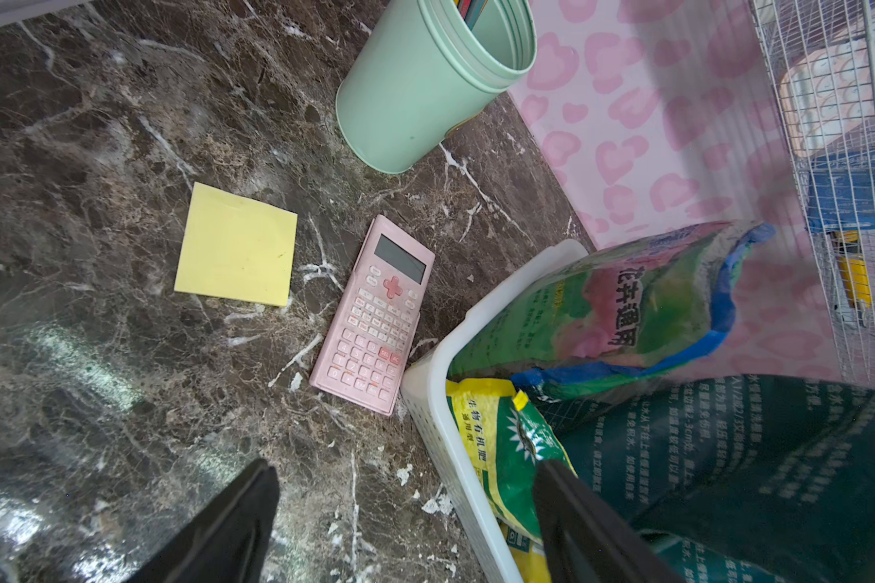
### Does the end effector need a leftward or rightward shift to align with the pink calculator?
left

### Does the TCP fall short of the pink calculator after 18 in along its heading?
no

